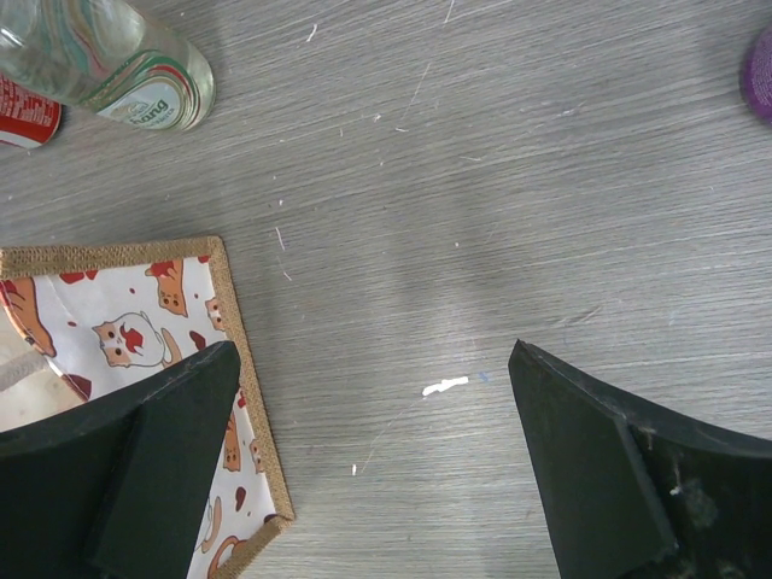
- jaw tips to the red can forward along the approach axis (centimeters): 23
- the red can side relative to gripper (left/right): left
